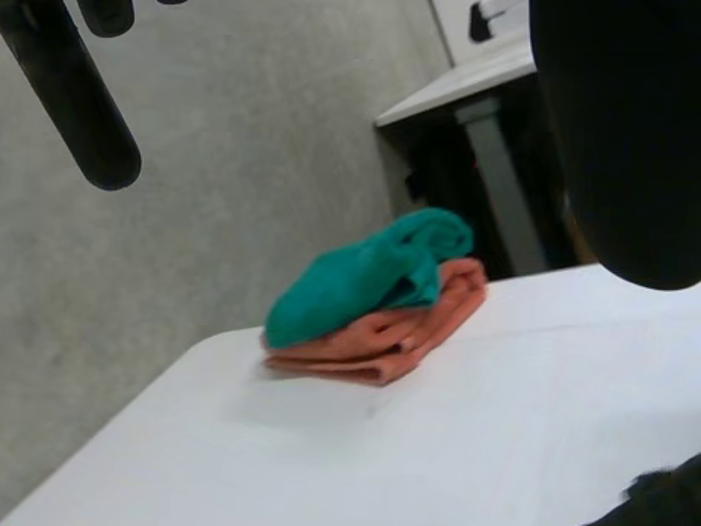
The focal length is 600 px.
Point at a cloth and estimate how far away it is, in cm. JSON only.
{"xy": [382, 346], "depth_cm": 56.2}
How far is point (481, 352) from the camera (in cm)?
55.3
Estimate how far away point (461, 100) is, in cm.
164.3
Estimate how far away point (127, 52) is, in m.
0.955
